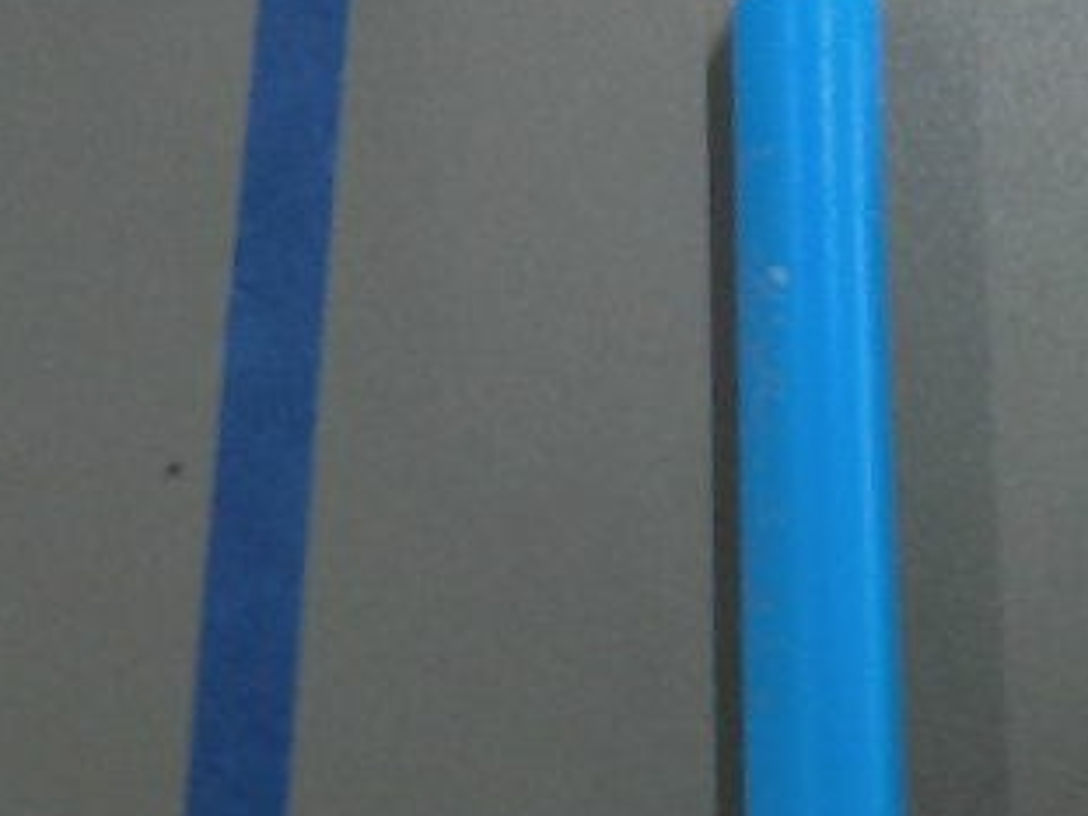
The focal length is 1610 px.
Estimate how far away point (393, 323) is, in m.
0.170
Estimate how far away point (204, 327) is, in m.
0.169
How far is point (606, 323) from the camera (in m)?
0.171
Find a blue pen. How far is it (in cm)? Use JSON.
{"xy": [823, 751], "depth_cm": 14.7}
